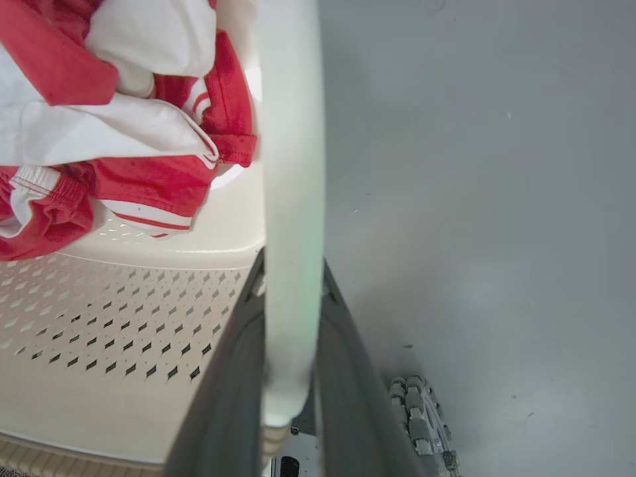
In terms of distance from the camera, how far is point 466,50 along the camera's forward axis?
34.6cm

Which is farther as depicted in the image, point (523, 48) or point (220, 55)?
point (523, 48)

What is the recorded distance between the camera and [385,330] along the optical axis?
469 mm

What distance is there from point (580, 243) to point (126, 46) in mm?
470

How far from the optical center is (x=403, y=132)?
1.251ft

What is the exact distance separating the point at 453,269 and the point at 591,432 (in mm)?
297

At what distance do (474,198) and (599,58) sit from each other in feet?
0.577

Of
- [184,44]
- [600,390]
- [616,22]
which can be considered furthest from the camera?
[600,390]

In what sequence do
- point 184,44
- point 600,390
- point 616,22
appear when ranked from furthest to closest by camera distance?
point 600,390
point 616,22
point 184,44

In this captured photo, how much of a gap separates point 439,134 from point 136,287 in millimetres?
343

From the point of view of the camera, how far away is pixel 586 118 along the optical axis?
35.6 cm

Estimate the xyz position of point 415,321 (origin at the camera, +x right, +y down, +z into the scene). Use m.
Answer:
(0.129, 0.112, 0.454)

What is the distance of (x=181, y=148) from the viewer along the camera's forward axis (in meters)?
0.178

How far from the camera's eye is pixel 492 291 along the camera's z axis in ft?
1.380

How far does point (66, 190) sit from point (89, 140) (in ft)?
0.166

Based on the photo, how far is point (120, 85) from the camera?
15.4 cm

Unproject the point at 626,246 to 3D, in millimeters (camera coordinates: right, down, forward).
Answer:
(347, 9, 390)

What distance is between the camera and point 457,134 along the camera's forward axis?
375 mm

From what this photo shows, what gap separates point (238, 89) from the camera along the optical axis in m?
0.194

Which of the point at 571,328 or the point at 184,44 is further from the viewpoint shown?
the point at 571,328

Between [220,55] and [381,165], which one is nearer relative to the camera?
[220,55]

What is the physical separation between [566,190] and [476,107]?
0.137 metres

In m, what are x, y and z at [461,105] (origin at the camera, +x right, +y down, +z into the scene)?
(0.153, -0.144, 0.365)
